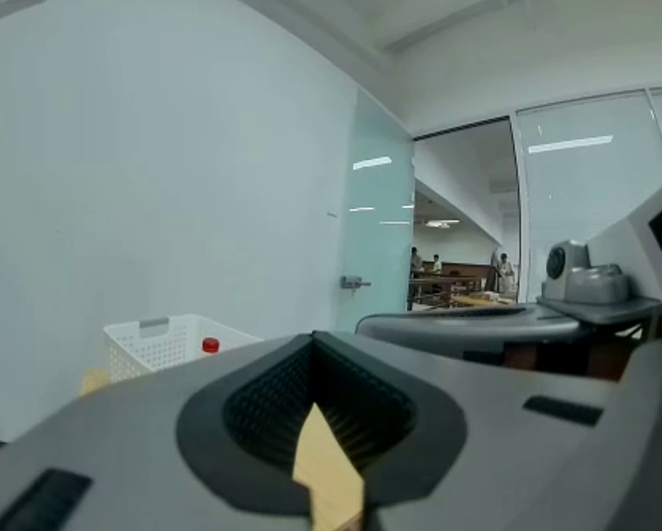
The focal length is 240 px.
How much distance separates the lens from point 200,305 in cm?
97.3

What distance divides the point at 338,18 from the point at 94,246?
2442mm

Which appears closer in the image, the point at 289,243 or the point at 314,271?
the point at 289,243

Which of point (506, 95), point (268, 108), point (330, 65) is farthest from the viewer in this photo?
point (506, 95)

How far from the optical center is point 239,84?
2.951ft

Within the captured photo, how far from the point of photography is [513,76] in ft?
4.489

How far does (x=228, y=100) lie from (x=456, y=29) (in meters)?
2.534

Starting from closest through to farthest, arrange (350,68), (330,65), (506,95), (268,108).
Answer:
(268,108) < (330,65) < (506,95) < (350,68)

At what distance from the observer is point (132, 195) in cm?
70.1

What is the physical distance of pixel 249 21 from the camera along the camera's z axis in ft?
2.725

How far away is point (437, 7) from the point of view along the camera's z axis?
4.192 feet

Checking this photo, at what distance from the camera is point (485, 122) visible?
5.288ft

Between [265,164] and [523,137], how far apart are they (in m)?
1.912

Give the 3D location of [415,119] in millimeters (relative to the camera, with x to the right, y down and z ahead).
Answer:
(864, -1389, 2004)

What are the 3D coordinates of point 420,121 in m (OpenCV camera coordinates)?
(0.899, -1.355, 1.977)

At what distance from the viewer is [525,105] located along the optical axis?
1.352 metres

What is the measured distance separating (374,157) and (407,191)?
542 mm

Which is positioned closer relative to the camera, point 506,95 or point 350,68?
point 506,95

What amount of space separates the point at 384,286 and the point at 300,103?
1416 mm

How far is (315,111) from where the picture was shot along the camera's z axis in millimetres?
1265

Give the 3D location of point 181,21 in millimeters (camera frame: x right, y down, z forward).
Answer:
(-679, -1081, 607)

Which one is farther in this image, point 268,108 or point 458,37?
point 458,37

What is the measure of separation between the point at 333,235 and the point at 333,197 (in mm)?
243
